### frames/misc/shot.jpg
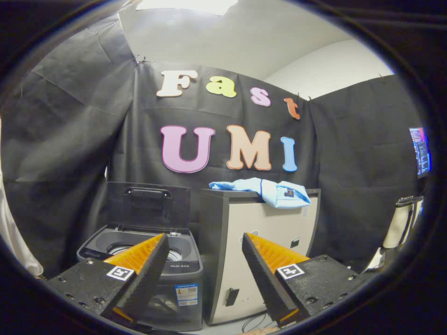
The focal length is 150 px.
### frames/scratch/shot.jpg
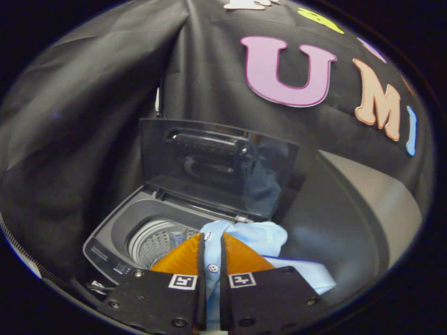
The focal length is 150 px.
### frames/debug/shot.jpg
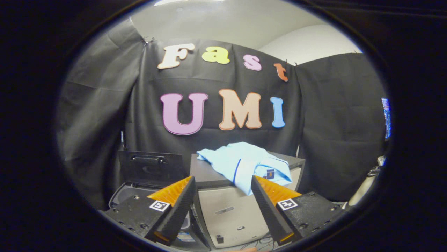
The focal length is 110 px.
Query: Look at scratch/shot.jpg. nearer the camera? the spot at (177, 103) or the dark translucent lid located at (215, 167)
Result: dark translucent lid located at (215, 167)
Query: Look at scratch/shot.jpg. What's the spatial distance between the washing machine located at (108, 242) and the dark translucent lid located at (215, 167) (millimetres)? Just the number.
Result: 300
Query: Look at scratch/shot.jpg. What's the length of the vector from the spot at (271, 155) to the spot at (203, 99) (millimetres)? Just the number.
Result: 351
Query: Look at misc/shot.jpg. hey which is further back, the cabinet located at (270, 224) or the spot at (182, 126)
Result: spot at (182, 126)
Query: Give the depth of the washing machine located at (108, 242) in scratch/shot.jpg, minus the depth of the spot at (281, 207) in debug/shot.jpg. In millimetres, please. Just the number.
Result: 153
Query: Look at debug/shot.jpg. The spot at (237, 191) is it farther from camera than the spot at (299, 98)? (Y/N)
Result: N.
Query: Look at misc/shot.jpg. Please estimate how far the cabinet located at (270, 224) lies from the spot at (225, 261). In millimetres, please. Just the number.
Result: 170
